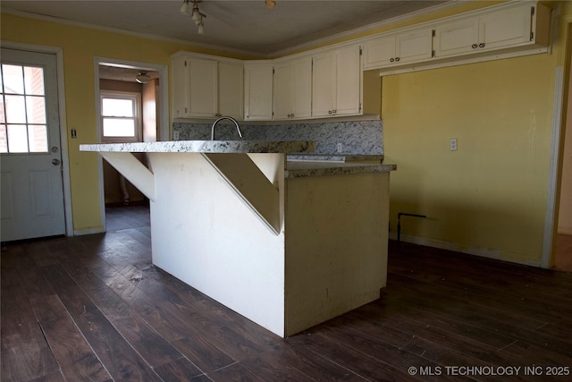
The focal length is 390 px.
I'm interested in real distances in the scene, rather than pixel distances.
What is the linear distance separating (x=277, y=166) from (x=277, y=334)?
0.89m

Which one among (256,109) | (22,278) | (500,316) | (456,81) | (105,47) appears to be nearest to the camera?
(500,316)

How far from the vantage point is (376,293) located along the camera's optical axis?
8.37 ft

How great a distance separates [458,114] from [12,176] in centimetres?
452

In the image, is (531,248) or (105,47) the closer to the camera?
(531,248)

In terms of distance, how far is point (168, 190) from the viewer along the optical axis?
9.66ft

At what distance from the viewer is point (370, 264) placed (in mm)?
2480

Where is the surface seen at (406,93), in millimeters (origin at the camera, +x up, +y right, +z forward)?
(1025, 1265, 4094)

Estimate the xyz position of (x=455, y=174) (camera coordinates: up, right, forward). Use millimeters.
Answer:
(164, 1640, 3768)

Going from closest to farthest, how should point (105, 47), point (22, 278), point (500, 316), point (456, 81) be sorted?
point (500, 316) → point (22, 278) → point (456, 81) → point (105, 47)

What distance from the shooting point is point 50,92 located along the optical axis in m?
4.19

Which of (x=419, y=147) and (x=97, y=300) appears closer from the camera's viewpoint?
(x=97, y=300)

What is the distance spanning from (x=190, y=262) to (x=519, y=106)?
2.99 metres

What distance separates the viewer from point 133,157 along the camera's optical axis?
297 cm

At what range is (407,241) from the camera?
4.20 meters

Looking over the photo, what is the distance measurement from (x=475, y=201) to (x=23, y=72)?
4.71 m

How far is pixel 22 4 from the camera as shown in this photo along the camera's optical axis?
3750 millimetres

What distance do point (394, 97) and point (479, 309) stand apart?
2.52 metres

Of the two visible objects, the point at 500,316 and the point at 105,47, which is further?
the point at 105,47

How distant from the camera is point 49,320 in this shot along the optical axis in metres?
2.24

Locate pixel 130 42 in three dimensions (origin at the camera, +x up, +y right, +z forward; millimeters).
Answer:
(1780, -1860, 4668)

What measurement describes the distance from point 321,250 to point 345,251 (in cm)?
21

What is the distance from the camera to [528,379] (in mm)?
1654
